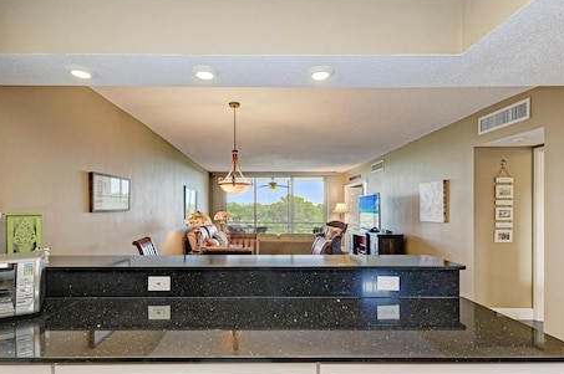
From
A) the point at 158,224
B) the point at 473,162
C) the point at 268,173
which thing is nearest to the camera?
the point at 473,162

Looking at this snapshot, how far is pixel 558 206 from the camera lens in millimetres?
3138

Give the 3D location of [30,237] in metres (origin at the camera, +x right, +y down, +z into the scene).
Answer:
(-1.62, 0.33, 2.20)

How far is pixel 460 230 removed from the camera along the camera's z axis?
4.46m

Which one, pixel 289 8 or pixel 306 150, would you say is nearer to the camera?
pixel 289 8

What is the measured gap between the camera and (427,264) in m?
2.05

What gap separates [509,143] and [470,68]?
8.68ft

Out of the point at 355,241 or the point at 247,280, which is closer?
the point at 247,280

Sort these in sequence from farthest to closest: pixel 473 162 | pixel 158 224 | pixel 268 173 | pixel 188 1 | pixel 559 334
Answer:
1. pixel 268 173
2. pixel 158 224
3. pixel 473 162
4. pixel 559 334
5. pixel 188 1

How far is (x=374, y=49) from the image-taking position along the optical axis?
1.75m

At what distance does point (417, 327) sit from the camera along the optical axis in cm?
154

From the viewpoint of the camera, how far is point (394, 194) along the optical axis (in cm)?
673

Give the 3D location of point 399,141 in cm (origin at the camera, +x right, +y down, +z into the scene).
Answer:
(191, -74, 590)

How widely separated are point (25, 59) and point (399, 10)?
1.83 m

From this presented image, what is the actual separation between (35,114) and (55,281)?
1234 millimetres

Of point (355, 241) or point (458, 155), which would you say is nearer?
point (458, 155)

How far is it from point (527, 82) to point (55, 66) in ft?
8.56

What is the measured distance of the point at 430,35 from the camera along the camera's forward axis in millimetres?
1763

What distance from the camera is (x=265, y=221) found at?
10894 millimetres

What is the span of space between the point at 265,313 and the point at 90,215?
87.4 inches

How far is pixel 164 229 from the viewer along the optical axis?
5.44 metres

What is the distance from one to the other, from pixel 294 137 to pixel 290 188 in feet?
18.1

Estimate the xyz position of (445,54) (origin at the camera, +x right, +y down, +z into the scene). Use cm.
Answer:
(78, -64, 177)
